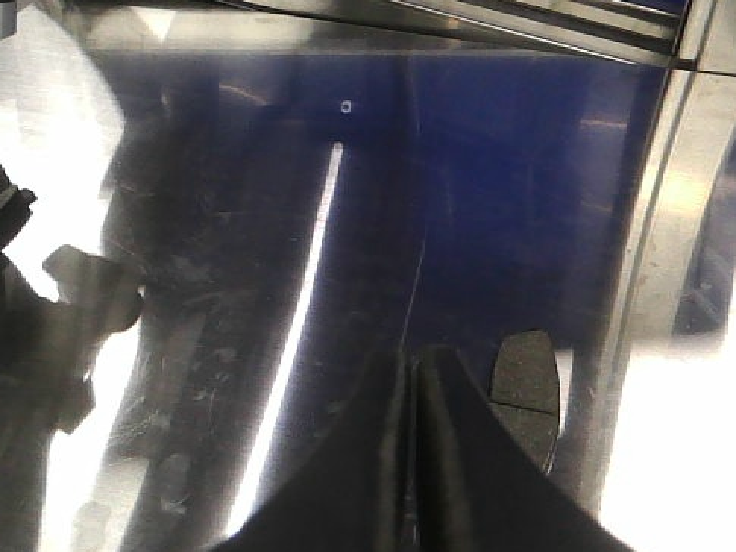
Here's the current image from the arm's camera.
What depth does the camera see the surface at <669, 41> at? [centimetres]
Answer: 61.6 cm.
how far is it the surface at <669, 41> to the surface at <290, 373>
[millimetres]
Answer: 450 mm.
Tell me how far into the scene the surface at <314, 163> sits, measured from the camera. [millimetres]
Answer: 507 mm.
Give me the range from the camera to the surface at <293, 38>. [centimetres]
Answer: 62.3 cm.
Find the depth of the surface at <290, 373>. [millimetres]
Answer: 387 mm.
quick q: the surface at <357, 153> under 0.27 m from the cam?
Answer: No.
